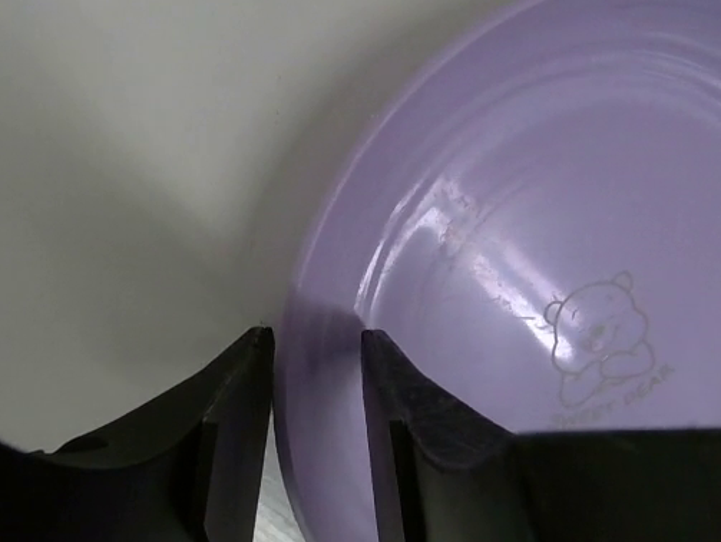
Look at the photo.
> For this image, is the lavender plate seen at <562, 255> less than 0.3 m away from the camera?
Yes
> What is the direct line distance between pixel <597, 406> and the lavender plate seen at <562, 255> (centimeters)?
Best guess: 5.0 cm.
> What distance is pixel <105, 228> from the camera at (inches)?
5.3 in or so.
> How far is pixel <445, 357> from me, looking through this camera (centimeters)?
Roughly 15.8 cm from the viewpoint.
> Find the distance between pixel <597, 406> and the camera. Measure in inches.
Approximately 6.8 in.
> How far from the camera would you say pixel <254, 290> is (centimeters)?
The camera is 14.5 cm from pixel <254, 290>.
